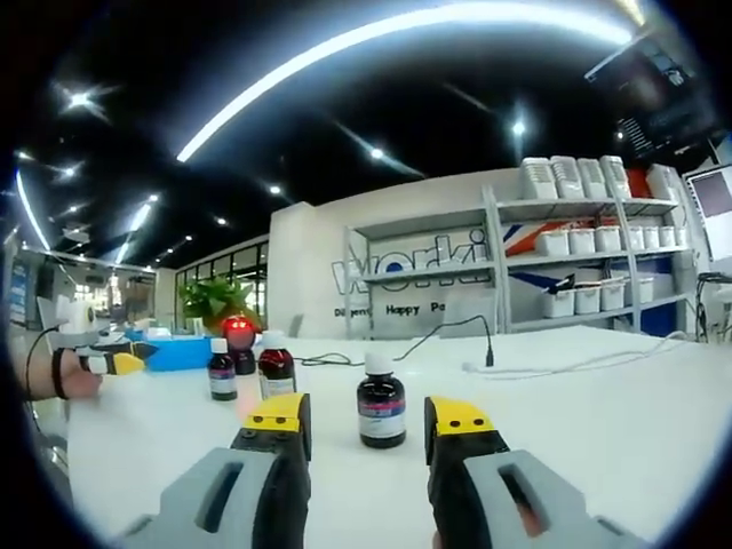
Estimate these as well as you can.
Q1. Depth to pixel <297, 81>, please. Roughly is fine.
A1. 1.5 m

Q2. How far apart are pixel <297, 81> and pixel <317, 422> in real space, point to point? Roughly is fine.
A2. 2.3 m

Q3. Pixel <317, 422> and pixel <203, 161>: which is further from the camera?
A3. Pixel <203, 161>

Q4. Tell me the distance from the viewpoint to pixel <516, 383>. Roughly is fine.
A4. 0.3 m

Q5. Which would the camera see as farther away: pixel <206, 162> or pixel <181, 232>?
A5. Pixel <181, 232>

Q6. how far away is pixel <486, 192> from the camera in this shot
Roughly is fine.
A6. 2.0 m

